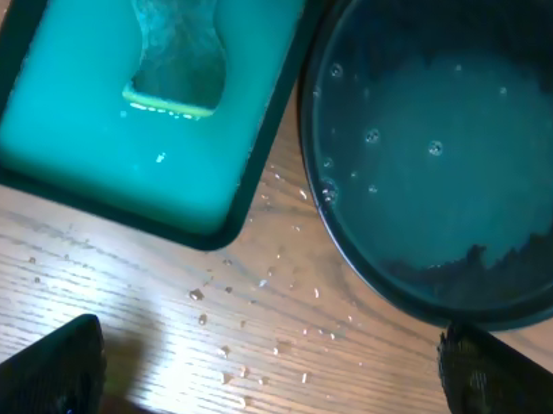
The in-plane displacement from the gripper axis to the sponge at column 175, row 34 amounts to 6.8 centimetres left and 3.1 centimetres up.
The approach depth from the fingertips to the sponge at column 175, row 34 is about 25.3 centimetres.
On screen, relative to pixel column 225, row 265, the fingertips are lower.
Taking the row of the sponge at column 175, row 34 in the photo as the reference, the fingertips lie below it.
